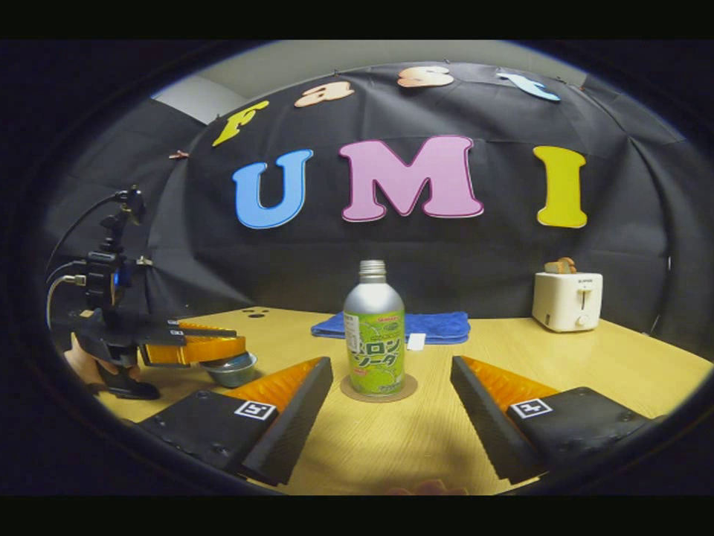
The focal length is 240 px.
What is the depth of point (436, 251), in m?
0.59
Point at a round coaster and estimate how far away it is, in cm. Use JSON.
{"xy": [350, 392], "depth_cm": 26.3}
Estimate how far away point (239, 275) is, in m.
0.71
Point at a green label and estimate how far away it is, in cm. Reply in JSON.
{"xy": [374, 342], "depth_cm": 23.2}
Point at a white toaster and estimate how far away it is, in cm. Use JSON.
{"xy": [567, 301], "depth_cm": 38.5}
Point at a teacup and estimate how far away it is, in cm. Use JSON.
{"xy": [233, 370], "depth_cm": 21.5}
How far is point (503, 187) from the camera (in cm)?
51.4
